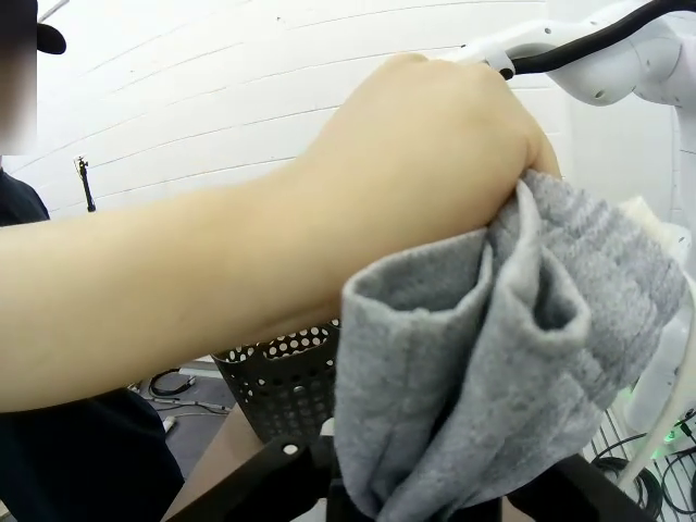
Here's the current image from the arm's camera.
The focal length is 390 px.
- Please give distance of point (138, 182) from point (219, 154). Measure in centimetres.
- 53.2 centimetres.
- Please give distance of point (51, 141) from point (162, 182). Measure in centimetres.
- 94.5 centimetres.
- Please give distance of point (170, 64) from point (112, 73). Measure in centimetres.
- 39.1 centimetres.
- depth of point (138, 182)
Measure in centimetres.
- 188.6 centimetres.
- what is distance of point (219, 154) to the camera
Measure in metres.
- 1.768 metres.
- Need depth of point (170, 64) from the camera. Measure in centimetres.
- 163.5 centimetres.
